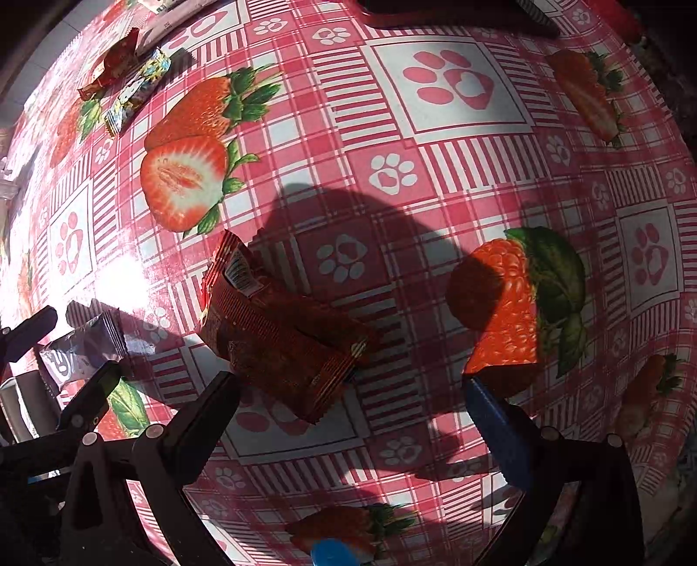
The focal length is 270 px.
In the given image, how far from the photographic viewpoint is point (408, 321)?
0.360ft

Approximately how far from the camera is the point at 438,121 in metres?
0.100

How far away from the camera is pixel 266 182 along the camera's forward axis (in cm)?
10.4

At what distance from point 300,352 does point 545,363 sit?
12.2 cm

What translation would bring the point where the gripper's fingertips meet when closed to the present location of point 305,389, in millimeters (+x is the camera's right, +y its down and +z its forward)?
(-18, -2, -34)

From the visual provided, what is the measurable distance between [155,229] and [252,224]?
2.21 inches

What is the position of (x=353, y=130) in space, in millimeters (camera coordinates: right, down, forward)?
(1, -72, 101)

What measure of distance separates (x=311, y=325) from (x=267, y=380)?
2.8 cm

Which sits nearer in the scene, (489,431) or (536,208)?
(489,431)

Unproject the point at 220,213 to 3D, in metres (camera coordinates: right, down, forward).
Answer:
(-0.058, -0.037, 0.105)

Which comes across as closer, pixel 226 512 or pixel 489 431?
pixel 489 431

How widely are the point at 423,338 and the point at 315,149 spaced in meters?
0.093

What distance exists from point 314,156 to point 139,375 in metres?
0.148

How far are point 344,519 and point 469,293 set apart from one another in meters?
0.144

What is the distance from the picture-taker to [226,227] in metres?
0.106

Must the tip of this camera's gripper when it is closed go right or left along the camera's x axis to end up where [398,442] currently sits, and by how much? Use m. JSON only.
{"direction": "right", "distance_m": 0.022}

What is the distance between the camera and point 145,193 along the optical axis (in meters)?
0.103

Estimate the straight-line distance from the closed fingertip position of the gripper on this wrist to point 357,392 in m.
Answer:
0.017

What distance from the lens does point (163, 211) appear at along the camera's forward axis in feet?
0.342

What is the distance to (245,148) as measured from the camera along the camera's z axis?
0.334ft

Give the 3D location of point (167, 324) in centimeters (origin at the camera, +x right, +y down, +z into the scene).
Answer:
(-9.1, 1.3, 11.0)

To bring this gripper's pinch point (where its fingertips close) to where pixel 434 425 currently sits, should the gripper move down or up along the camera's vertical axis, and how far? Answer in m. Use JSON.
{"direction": "down", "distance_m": 0.026}

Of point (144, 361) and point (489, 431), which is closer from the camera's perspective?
point (489, 431)

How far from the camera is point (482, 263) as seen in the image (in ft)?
0.351

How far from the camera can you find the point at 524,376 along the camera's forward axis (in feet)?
0.368
